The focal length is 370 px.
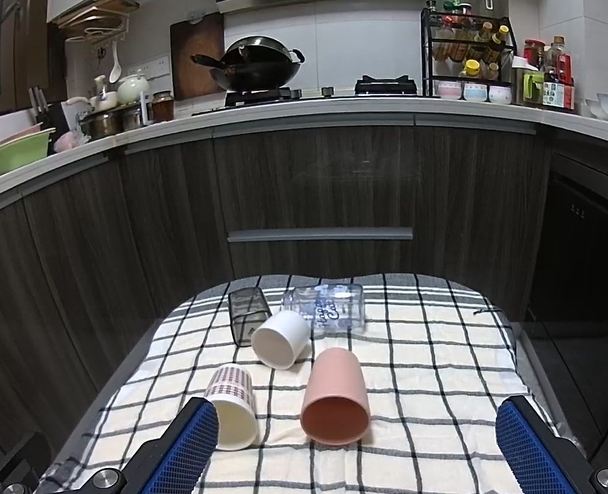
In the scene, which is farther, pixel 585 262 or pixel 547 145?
pixel 547 145

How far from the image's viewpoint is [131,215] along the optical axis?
1.255m

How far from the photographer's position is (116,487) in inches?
2.55

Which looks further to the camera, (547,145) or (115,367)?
(115,367)

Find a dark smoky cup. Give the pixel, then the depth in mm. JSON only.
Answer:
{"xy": [247, 313], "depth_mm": 545}

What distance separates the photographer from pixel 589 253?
672 mm

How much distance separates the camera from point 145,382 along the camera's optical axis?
0.493 metres

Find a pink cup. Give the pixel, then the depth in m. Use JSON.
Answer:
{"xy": [335, 396], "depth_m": 0.345}

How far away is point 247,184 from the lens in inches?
44.66

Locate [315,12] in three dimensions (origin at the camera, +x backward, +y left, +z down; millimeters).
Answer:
(-1379, -10, -1017)

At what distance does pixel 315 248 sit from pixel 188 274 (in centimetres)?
48.4

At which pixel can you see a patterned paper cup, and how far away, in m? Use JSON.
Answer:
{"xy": [232, 408], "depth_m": 0.356}

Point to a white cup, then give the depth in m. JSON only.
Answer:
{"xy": [282, 339], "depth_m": 0.477}

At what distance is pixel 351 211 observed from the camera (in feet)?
3.632

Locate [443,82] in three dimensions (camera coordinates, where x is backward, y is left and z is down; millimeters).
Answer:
(-1166, -467, -599)

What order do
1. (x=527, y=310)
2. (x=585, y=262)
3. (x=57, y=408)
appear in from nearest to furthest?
(x=585, y=262)
(x=57, y=408)
(x=527, y=310)

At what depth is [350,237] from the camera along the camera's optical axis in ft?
3.724

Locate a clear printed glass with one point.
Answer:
(329, 309)

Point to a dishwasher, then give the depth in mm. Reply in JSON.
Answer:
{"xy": [604, 269], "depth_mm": 602}

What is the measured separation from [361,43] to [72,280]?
54.47 inches

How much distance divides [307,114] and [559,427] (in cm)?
108.9

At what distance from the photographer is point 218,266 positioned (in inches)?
49.99

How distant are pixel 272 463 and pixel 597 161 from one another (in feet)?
2.797
